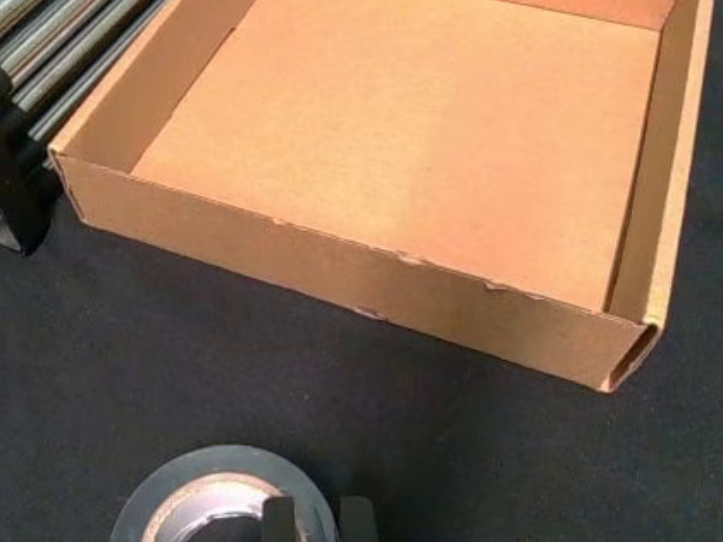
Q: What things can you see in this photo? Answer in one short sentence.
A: An open cardboard box, a roll of tape, some shiny metal rods and two dark gripper fingertips are visible on a dark surface.
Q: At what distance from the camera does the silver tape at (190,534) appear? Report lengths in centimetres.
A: 18.1 centimetres
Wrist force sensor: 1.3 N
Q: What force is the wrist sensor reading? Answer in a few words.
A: 1.3 N
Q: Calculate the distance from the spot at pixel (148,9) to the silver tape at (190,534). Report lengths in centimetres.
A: 21.6 centimetres
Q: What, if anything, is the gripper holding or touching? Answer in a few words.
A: Nothing clearly held; it's by the tape roll.
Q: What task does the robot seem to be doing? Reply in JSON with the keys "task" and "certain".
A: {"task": "possibly picking up the roll of tape to put it in the cardboard box", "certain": false}
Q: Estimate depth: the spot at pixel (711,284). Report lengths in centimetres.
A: 24.8 centimetres
